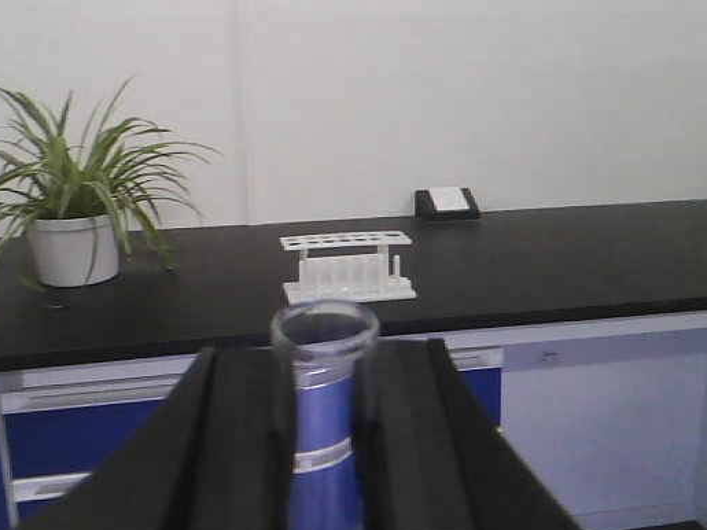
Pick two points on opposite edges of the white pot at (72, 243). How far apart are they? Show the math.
True size ≈ 12.6 cm
Endpoints: (71, 219), (75, 286)
Size in the image = sqrt((75 - 71)^2 + (286 - 219)^2) = 67 px
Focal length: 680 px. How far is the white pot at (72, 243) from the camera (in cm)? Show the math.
Depth = focal length * true size / size in the image = 680 * 12.6 / 67 = 127.9 cm
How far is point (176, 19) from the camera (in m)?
1.564
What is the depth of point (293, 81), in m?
1.643
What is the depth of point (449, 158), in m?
1.757
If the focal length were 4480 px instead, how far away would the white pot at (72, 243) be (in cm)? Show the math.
Depth = focal length * true size / size in the image = 4480 * 12.6 / 67 = 842.5 cm
